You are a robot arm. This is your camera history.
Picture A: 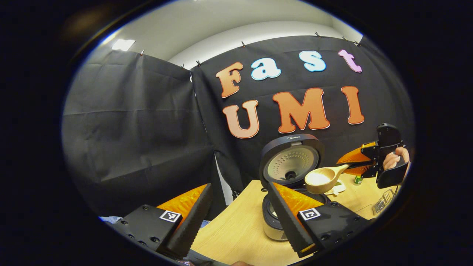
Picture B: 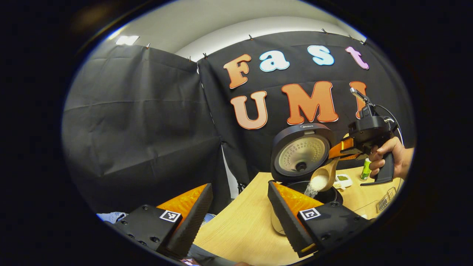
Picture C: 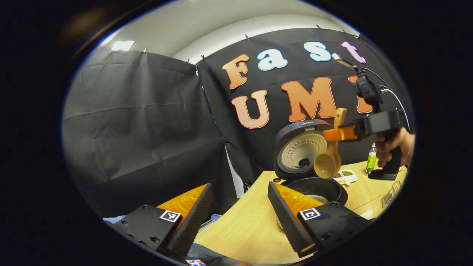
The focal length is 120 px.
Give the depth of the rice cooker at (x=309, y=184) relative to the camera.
38 cm
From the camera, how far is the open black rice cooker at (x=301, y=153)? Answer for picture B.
36 cm
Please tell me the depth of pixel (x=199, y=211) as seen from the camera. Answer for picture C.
9 cm
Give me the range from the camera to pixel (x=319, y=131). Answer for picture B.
28 cm
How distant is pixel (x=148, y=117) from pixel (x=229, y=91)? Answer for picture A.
69 cm
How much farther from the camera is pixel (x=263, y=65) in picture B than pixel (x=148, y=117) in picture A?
18 cm
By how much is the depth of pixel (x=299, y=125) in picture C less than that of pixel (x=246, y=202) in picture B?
20 cm
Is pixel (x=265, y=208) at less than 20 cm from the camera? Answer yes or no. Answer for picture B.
no
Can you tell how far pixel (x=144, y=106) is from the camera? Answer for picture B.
52 cm
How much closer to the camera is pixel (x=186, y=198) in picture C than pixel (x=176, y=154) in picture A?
65 cm
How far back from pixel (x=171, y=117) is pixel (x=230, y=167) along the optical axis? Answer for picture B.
49 cm
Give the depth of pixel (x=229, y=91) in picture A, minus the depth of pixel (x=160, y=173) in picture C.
41 cm
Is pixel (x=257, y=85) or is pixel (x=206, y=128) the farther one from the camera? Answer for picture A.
pixel (x=206, y=128)
